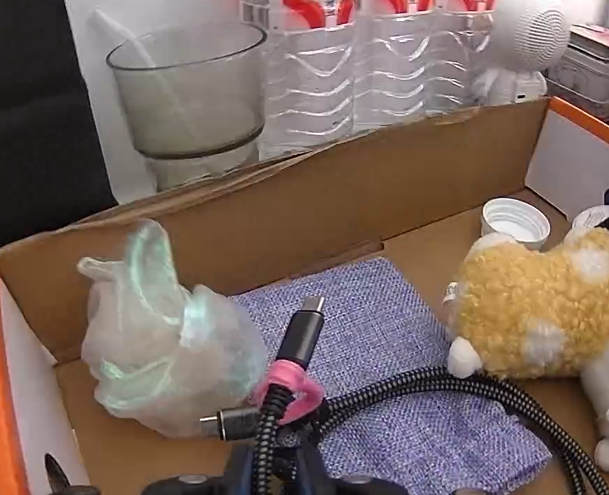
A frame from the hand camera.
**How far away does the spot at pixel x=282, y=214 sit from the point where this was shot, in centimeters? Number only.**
24.0

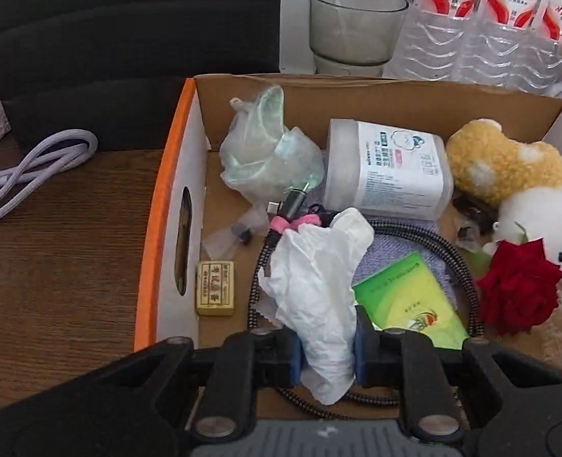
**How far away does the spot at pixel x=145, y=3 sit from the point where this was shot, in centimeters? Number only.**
21.4

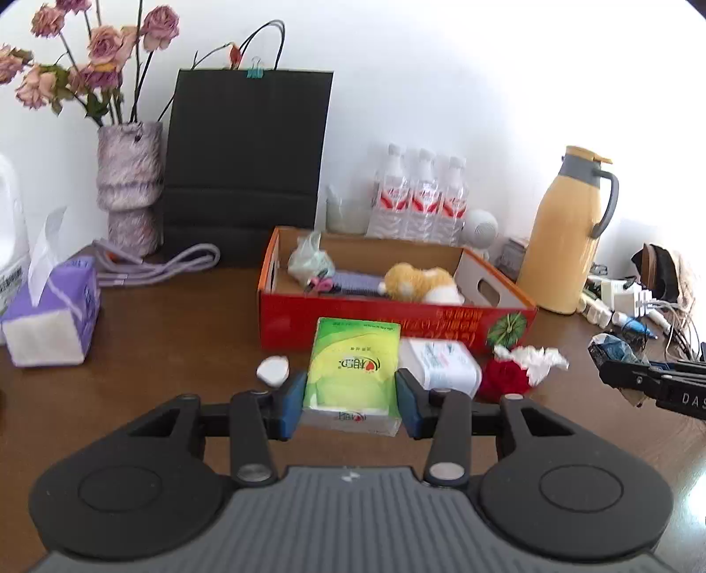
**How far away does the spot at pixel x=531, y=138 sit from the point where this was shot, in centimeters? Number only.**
60.2

